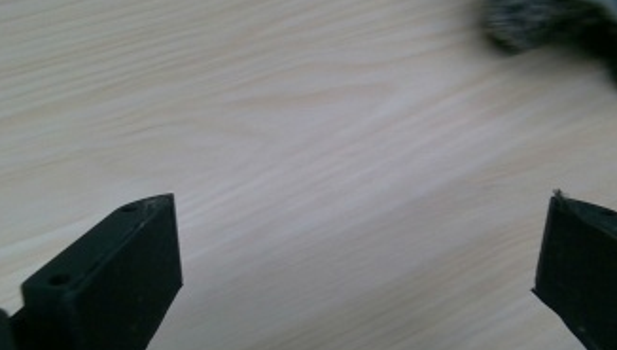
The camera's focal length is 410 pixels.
How far are the spot at pixel <385, 212> and the spot at pixel <101, 273> from each other in inches? Number only.
4.0
Now determine: the spot at pixel <101, 273> or the spot at pixel <216, 95>, which is farther from the camera?
spot at pixel <216, 95>
How much farther from the camera is the spot at pixel <540, 103> than the spot at pixel <186, 263> in inches? Number only.
1.4
Any idea how far the spot at pixel <216, 95> is from the spot at pixel <417, 324> in inches? Number only.
4.8
Distance between the spot at pixel <540, 103> and the spot at pixel <186, 263> please
(in inches) Number only.
6.3
Looking at this photo, what's the depth of the spot at pixel <366, 216> in inches? Number only.
5.8
So how far away from us is the spot at pixel <417, 324> in this picture in inches? Number only.
5.0
